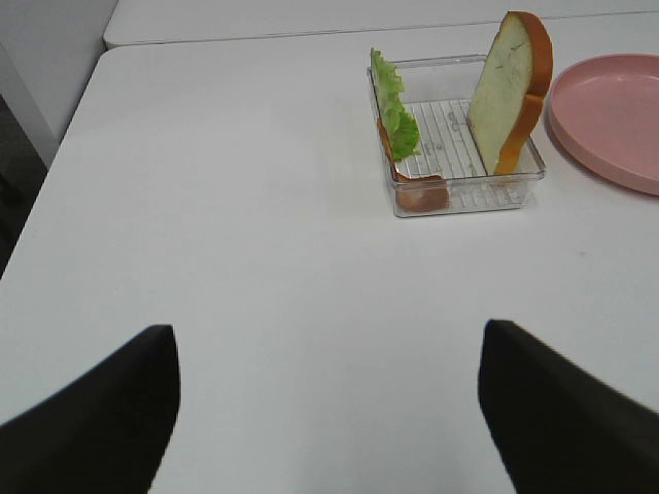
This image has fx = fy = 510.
the lettuce leaf lateral displacement ... Right 3.0 inches.
the orange crust at (541,43) lateral displacement ... Right 6.9 inches.
the bread slice at (516,77) lateral displacement ... Right 6.5 inches.
tool-frame up/down offset to the orange crust at (541,43) ... Up 2.4 inches.
the bread slice at (516,77) distance from lens ... 17.2 inches.
